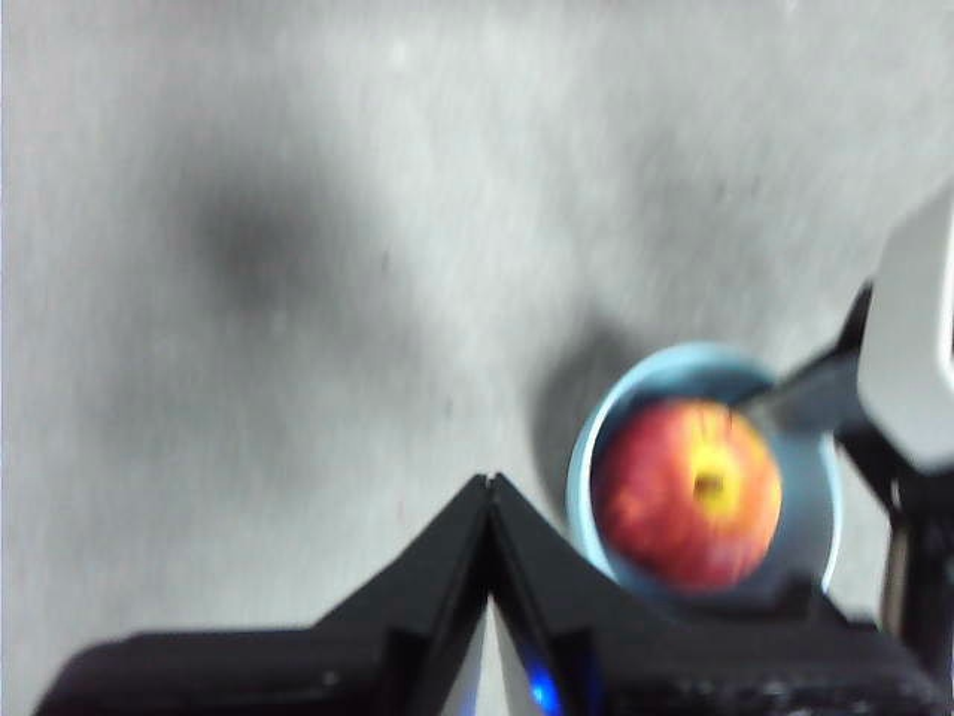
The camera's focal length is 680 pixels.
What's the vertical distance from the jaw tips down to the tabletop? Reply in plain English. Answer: The fingertips are 16.9 cm off the tabletop.
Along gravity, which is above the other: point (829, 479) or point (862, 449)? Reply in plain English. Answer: The one that's higher is point (862, 449).
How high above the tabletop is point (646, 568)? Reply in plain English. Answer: Measured up from the tabletop, point (646, 568) is at 4.2 cm.
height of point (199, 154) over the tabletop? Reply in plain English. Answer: Measured up from the tabletop, point (199, 154) is at 0.0 cm.
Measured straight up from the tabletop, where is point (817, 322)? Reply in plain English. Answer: Point (817, 322) is 0.0 cm above the tabletop.
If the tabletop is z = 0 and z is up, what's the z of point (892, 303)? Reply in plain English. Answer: Measured up from the tabletop, point (892, 303) is at 16.0 cm.
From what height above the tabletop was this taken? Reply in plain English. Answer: The lens's height over the tabletop is 29.9 cm.
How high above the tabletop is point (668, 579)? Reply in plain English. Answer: Relative to the tabletop, the height of point (668, 579) is 4.6 cm.
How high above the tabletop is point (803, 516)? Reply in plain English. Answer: Point (803, 516) is 4.7 cm above the tabletop.
